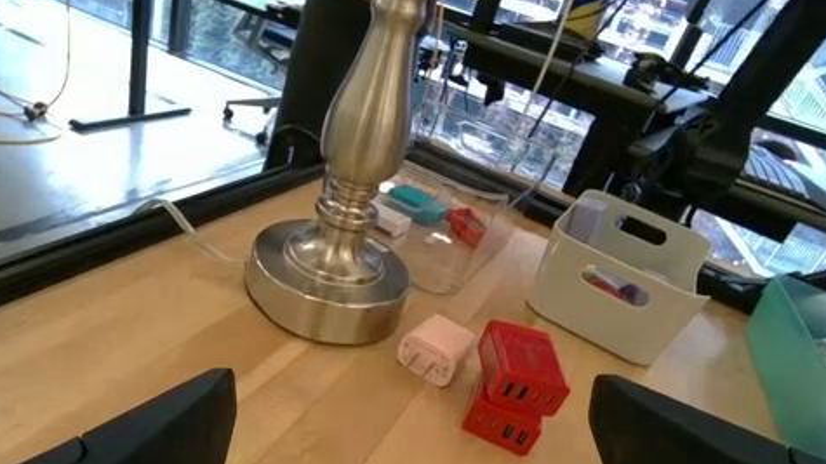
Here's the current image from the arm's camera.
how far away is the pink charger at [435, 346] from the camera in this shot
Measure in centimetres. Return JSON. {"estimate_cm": 39.4}
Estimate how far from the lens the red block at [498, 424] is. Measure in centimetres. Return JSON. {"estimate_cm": 35.9}
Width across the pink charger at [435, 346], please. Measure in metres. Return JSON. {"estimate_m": 0.042}
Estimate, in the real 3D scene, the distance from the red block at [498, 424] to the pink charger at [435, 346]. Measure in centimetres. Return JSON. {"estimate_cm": 6.9}
